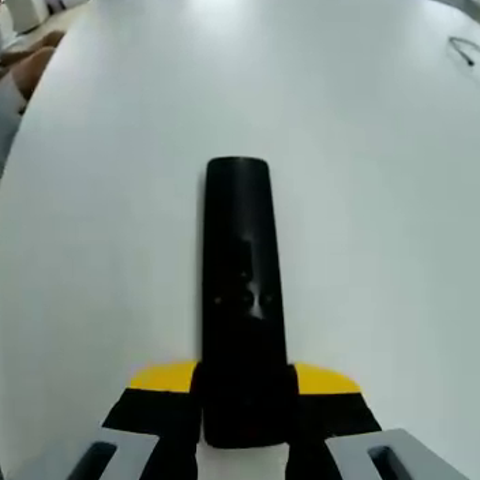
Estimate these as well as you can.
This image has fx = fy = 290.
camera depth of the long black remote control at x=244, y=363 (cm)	10.4
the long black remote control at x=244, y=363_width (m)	0.034
